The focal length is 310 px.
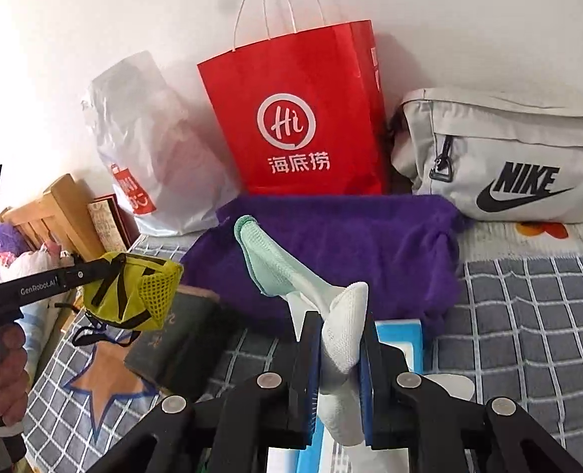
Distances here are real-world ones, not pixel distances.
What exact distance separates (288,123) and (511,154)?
295 mm

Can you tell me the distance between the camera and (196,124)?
0.582 meters

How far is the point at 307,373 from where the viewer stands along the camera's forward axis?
78 millimetres

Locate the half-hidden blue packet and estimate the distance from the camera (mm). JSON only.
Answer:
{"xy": [405, 337], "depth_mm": 225}

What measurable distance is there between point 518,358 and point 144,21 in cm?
79.9

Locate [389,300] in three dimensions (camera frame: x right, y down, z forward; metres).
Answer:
(0.104, 0.070, 0.317)

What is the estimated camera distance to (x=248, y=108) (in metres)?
0.408

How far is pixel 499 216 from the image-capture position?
0.348 m

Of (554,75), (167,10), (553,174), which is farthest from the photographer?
(167,10)

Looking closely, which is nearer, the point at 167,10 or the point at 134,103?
the point at 134,103

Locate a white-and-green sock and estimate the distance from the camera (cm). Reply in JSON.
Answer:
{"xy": [333, 317], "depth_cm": 11.1}

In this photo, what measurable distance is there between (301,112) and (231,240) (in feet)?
0.718

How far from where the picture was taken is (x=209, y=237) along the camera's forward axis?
45.4 centimetres

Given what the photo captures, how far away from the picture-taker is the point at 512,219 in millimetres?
344

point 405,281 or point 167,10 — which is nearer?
point 405,281

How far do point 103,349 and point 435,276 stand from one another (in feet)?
1.545

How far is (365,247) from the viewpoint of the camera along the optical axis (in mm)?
392

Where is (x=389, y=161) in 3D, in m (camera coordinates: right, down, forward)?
(0.147, -0.115, 0.443)

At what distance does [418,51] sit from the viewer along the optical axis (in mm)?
380
